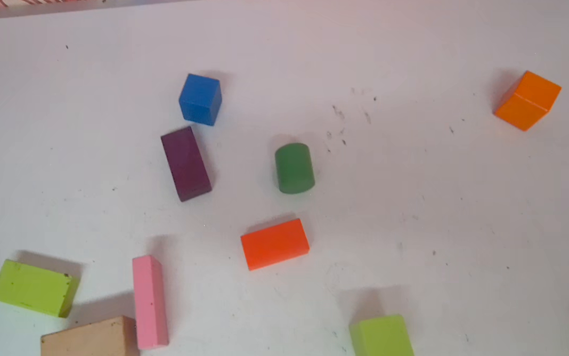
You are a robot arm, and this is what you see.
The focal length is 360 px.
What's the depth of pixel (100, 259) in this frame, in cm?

28.3 centimetres from the camera.

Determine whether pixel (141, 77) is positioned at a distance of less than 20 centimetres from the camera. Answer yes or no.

No

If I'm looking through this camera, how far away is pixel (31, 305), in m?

Approximately 0.250 metres.

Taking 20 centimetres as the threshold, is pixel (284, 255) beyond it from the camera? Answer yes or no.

Yes

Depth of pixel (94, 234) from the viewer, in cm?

29.1 centimetres or so.

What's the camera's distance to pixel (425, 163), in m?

It's about 0.340 metres away.

